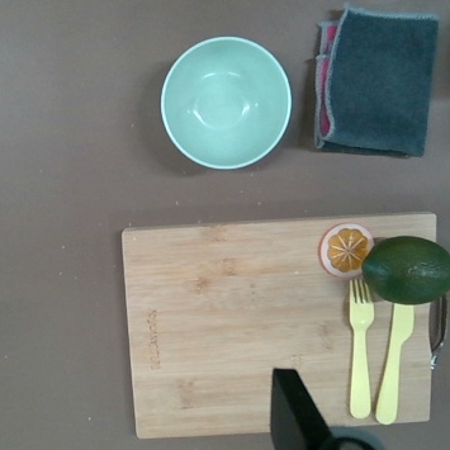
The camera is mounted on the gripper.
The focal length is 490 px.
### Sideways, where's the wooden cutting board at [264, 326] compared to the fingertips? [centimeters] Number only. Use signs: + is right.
+12

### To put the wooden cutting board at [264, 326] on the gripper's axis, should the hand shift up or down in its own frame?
down

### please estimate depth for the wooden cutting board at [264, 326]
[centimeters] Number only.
52

